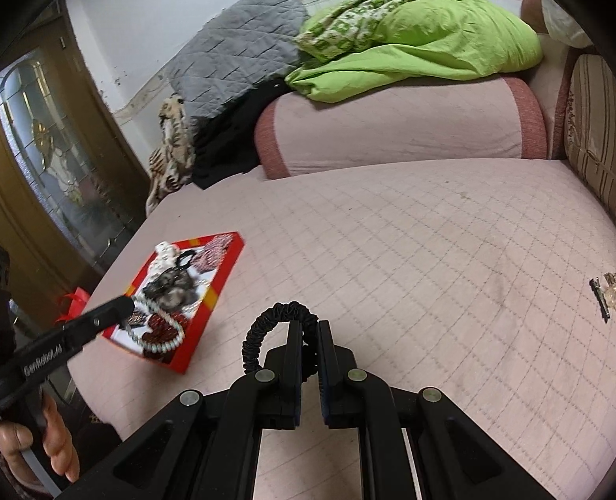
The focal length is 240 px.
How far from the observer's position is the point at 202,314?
0.317m

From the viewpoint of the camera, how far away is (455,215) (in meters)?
0.319

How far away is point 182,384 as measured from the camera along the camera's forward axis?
0.831 feet

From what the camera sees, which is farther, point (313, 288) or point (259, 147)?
point (259, 147)

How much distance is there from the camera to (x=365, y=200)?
16.43 inches

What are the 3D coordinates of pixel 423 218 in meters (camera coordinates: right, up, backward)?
(0.174, 0.049, -0.338)

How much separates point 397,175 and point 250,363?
447mm

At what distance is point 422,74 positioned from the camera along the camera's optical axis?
15.11 inches

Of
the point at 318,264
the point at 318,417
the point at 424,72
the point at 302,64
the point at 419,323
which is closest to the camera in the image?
the point at 318,417

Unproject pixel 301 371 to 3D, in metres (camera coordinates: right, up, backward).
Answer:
(-0.002, -0.045, -0.083)

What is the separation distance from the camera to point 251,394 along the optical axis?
0.214ft

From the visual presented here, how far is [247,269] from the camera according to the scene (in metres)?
0.386

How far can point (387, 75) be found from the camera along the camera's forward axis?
1.362 feet

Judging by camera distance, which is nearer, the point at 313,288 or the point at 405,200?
the point at 313,288

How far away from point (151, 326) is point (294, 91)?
683 mm

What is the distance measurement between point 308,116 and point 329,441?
0.625 meters

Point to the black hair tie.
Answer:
(278, 320)

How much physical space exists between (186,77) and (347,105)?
22.95 inches
